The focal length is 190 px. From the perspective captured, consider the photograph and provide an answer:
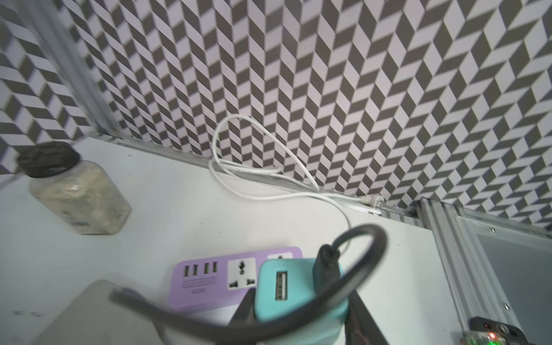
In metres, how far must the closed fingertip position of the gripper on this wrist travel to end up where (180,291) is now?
0.193

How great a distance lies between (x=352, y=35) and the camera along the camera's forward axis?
0.864ft

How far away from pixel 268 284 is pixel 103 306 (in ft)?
0.829

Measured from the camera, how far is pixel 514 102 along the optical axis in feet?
0.868

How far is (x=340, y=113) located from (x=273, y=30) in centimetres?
15.6

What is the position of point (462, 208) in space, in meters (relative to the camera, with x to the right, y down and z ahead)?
(0.345, 0.049, 0.383)

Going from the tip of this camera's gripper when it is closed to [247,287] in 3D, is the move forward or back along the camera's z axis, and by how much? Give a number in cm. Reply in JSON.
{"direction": "forward", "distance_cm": 14.0}

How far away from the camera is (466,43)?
9.38 inches

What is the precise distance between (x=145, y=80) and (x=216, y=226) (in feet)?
1.058

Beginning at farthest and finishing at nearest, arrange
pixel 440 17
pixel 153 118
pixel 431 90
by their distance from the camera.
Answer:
pixel 153 118
pixel 431 90
pixel 440 17

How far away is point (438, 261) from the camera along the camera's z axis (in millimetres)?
315

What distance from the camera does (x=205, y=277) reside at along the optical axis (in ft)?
0.770

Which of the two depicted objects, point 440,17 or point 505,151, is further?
point 505,151

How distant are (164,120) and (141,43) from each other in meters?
0.140

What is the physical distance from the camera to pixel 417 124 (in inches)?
12.30

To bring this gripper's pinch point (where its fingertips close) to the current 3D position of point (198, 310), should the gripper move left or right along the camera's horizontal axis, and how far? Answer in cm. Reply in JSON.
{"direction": "left", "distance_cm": 10.5}

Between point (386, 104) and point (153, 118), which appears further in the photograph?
point (153, 118)

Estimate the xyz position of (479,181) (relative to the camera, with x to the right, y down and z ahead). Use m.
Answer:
(0.354, -0.002, 0.358)

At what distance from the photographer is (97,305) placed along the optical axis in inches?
8.43

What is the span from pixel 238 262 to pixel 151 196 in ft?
0.655

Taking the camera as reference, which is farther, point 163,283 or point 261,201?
point 261,201

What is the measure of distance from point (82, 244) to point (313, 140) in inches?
15.06

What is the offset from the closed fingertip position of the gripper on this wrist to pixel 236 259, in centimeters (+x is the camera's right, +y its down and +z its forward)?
(-6.8, 4.5, 15.8)

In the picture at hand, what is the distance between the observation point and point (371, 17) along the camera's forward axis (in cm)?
24.6

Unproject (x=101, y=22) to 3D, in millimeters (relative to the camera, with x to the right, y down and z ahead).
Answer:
(-321, -256, 331)

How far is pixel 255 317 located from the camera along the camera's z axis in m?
0.077

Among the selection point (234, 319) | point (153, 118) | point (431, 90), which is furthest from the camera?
point (153, 118)
